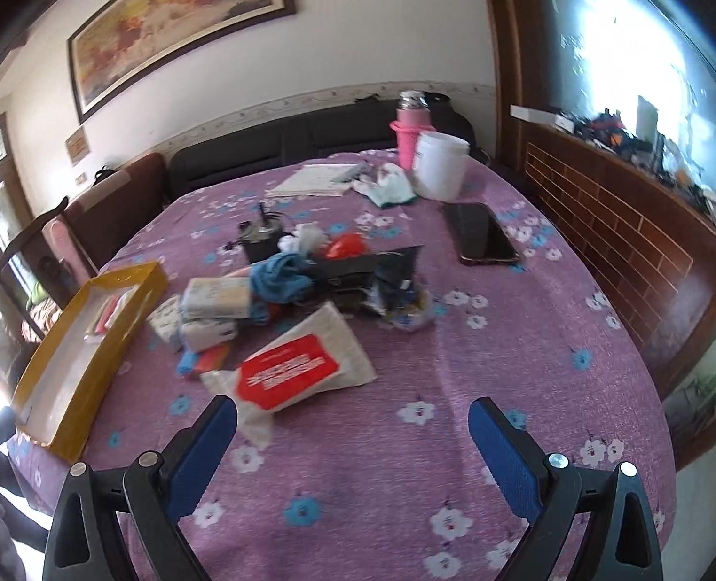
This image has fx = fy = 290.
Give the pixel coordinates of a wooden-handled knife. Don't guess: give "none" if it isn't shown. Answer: none
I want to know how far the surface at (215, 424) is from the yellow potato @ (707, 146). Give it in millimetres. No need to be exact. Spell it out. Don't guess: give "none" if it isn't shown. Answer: none
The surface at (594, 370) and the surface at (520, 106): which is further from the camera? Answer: the surface at (520, 106)
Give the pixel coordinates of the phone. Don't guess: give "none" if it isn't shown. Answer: (479, 236)
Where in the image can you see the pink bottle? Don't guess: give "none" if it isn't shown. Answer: (411, 132)
